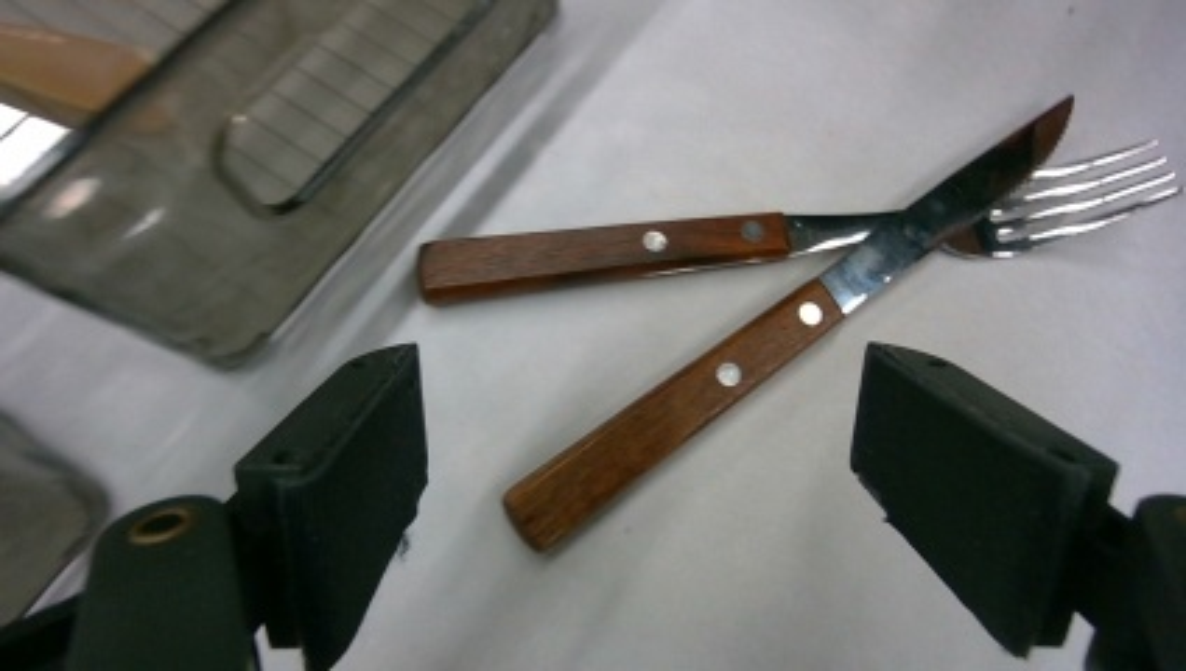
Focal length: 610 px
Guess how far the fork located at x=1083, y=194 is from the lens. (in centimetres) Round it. 18 centimetres
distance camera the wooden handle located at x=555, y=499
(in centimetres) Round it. 14 centimetres
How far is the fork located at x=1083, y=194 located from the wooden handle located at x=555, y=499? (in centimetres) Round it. 18 centimetres
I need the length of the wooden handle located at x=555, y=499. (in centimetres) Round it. 10 centimetres
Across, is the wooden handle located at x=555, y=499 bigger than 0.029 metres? no
